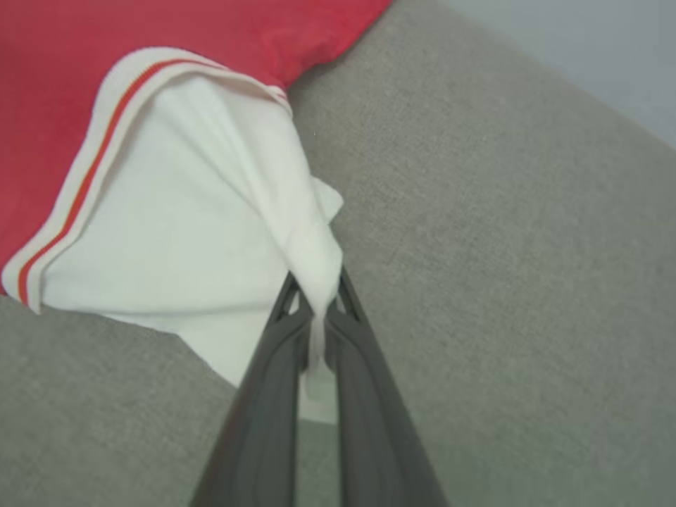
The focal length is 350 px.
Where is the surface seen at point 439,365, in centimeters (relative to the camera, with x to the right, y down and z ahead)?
(5.2, 5.8, 18.2)

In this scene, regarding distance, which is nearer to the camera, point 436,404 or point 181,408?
point 181,408

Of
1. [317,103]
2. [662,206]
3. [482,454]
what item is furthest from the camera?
[662,206]

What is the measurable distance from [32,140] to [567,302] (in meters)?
0.306

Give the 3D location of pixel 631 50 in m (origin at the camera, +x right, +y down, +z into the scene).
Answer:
(0.322, -0.223, 0.381)

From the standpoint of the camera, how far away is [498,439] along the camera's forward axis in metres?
0.178

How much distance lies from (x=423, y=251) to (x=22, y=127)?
22.0 cm

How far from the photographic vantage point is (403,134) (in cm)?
22.3

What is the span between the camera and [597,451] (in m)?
0.189

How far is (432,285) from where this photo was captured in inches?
7.62

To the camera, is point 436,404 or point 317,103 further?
point 317,103

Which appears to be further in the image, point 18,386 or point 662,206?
point 662,206

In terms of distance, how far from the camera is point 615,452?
0.191m

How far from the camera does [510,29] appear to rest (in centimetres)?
42.1

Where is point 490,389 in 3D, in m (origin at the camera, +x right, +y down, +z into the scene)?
(0.079, 0.071, 0.184)

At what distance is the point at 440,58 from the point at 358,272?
187 mm

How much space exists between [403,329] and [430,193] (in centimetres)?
8.4

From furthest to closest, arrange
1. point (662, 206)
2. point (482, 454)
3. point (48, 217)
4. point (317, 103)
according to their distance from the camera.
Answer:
1. point (662, 206)
2. point (317, 103)
3. point (482, 454)
4. point (48, 217)

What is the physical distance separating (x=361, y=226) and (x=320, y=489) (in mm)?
130

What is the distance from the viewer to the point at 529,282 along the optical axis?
0.209 metres

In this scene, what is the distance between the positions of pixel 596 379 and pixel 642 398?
0.034m

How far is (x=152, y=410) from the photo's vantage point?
0.494ft

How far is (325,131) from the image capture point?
209 millimetres
